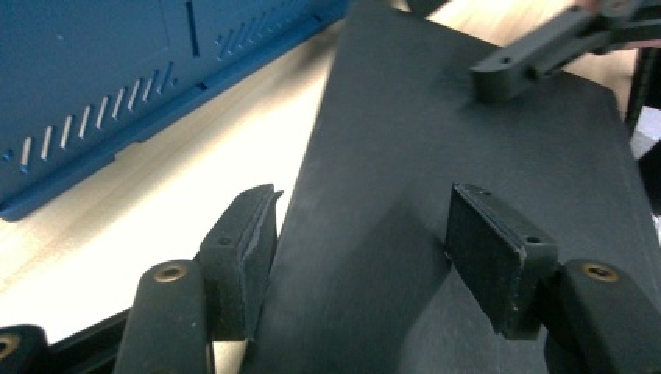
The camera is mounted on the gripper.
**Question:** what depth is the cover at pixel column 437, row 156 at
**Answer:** about 119 mm

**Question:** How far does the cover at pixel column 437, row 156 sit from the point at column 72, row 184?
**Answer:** about 133 mm

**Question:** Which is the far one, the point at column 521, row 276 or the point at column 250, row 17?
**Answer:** the point at column 250, row 17

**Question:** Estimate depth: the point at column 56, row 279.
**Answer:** about 112 mm

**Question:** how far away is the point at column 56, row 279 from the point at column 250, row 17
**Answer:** about 124 mm

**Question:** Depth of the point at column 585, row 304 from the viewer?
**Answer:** about 51 mm

